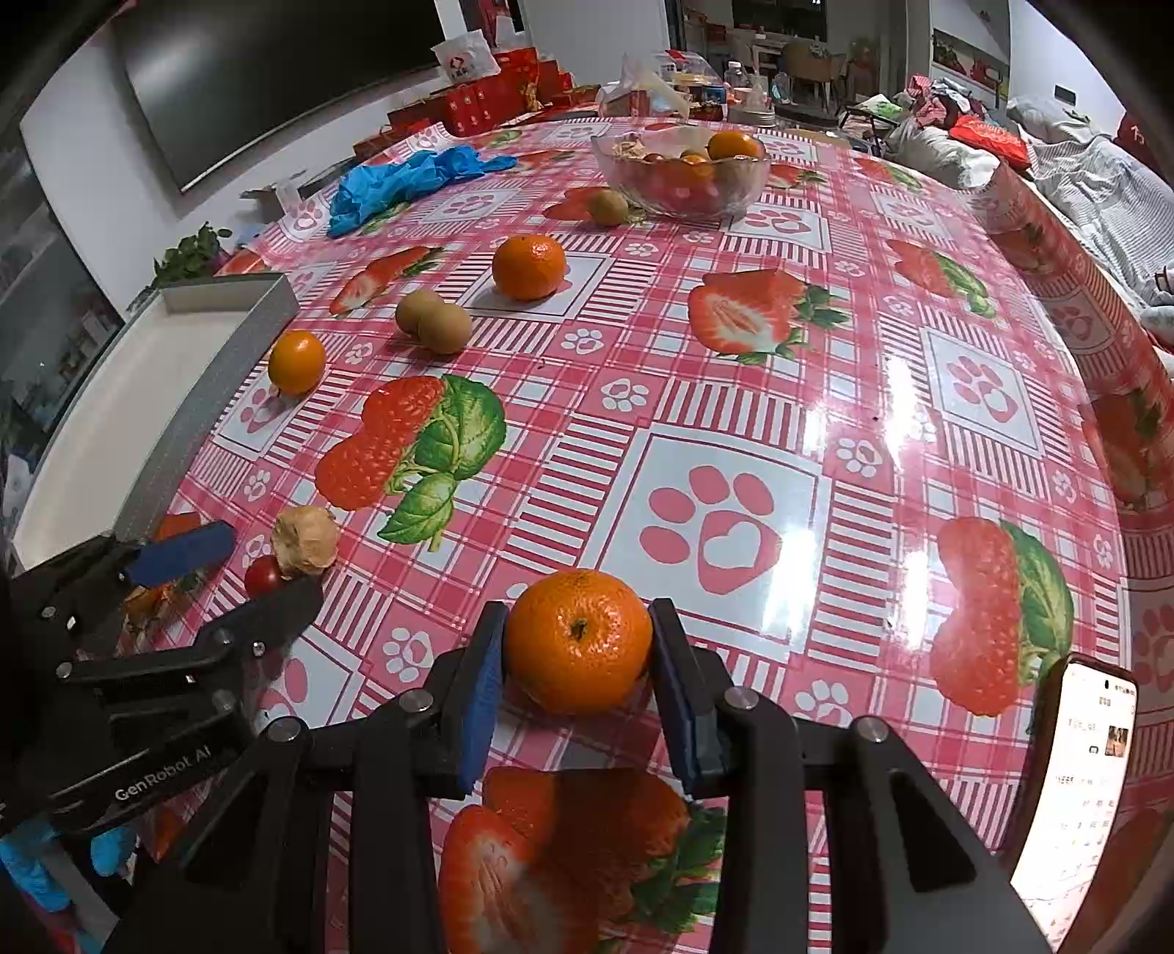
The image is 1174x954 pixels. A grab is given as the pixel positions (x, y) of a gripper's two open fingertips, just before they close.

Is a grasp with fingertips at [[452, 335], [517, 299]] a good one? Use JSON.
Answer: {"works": false, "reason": "finger_hits_object"}

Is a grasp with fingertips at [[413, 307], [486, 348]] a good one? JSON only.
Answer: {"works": true}

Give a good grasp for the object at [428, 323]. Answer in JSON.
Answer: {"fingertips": [[401, 356], [473, 307]]}

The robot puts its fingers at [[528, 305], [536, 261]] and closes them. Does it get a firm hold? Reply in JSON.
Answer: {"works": true}

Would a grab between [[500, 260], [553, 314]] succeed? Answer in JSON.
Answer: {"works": true}

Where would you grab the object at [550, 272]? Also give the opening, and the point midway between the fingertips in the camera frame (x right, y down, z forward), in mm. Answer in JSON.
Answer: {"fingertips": [[460, 289], [610, 277]], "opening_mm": 83, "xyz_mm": [-23, -116, 218]}

